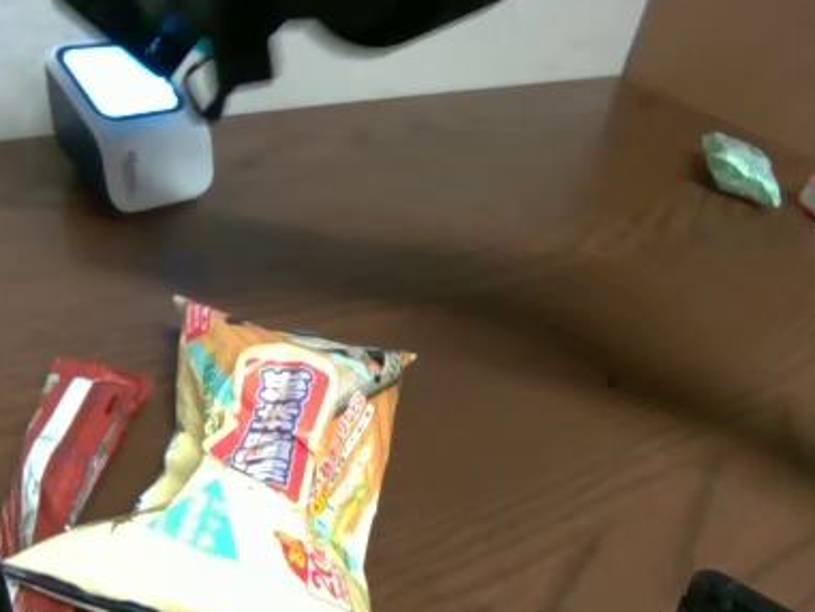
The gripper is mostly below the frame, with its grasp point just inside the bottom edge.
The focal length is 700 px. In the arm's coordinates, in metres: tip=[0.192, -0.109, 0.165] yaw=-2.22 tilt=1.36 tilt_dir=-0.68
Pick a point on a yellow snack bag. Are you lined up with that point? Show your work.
Yellow snack bag: pixel (227, 568)
Spot straight below the gripper: below the image
Error right in the image: about -0.020 m
Error up in the image: about 0.085 m
Image right, in the arm's axes = (cos(yaw), sin(yaw)) = (cos(-2.22), sin(-2.22)) = (-0.605, -0.797)
Image up, in the arm's axes = (-sin(yaw), cos(yaw)) = (0.797, -0.605)
Move = error right * image right + error up * image up = -0.020 * (-0.605, -0.797) + 0.085 * (0.797, -0.605) = (0.080, -0.035) m
Target = tip + move = (0.192, -0.109) + (0.080, -0.035) = (0.272, -0.144) m
Length of the move = sqrt(0.080^2 + (-0.035)^2) = 0.087 m
Lined up (within 0.02 m)? 0.087 >= 0.02, so no
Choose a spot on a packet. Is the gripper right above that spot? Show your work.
Packet: pixel (93, 396)
Spot straight below the gripper: below the image
Error right in the image: about -0.100 m
Error up in the image: about 0.206 m
Image right, in the arm's axes = (cos(yaw), sin(yaw)) = (cos(-2.22), sin(-2.22)) = (-0.605, -0.797)
Image up, in the arm's axes = (-sin(yaw), cos(yaw)) = (0.797, -0.605)
Move = error right * image right + error up * image up = -0.100 * (-0.605, -0.797) + 0.206 * (0.797, -0.605) = (0.225, -0.045) m
Target = tip + move = (0.192, -0.109) + (0.225, -0.045) = (0.417, -0.154) m
Length of the move = sqrt(0.225^2 + (-0.045)^2) = 0.229 m
Lined up (within 0.02 m)? 0.229 >= 0.02, so no
